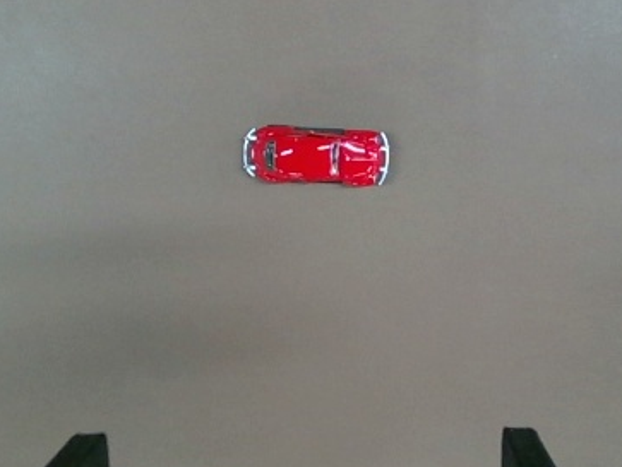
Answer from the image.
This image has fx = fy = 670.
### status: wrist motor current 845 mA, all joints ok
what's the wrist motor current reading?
the wrist motor current is 845 mA.

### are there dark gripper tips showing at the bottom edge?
yes, two of them

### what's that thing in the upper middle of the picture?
it's a small red toy car seen from above.

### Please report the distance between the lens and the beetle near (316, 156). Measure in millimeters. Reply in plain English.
From the lens, the beetle near (316, 156) is about 505 millimetres away.

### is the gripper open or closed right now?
it's open, with its two fingers spread wide apart.

